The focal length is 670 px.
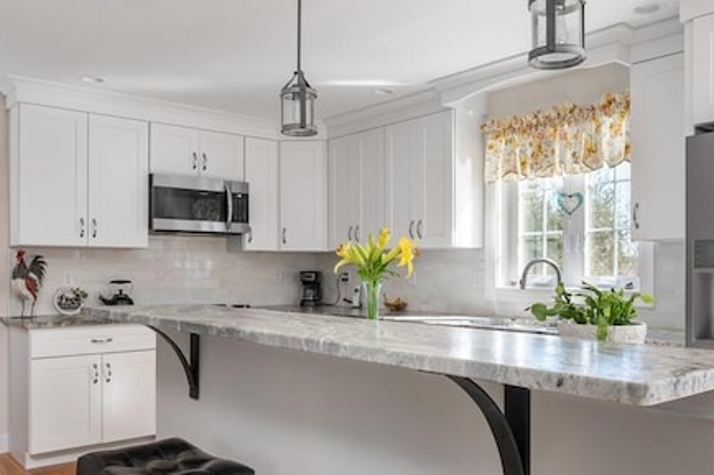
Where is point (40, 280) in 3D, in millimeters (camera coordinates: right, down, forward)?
(-2124, 293, 4600)

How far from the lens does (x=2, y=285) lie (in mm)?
4450

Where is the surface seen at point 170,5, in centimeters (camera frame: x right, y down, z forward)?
(-83, -103, 310)

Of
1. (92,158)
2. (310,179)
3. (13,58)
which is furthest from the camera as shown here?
(310,179)

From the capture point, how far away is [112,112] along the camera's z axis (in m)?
4.64

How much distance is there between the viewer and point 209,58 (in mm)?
3827

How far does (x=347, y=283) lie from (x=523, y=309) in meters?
1.84

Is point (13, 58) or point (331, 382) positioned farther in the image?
point (13, 58)

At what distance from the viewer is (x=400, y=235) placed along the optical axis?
4.74 metres

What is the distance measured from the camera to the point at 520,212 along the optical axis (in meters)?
4.37

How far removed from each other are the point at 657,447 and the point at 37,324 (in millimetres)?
3926

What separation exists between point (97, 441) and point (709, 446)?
4075 millimetres

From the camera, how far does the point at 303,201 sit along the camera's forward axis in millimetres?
5446

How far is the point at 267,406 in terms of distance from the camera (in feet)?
7.00

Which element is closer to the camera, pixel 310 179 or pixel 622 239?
pixel 622 239

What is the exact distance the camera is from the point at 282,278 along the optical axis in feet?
18.9

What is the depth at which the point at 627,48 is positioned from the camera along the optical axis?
11.0 feet

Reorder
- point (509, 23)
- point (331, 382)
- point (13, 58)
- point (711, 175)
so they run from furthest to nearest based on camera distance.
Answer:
point (13, 58) > point (509, 23) > point (711, 175) > point (331, 382)

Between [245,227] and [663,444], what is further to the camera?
[245,227]

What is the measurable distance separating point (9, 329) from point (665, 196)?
13.2 ft

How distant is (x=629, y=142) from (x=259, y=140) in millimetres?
2870

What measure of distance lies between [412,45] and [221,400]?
2129 mm

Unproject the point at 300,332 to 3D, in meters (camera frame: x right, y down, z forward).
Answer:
(-0.13, 0.21, 1.50)
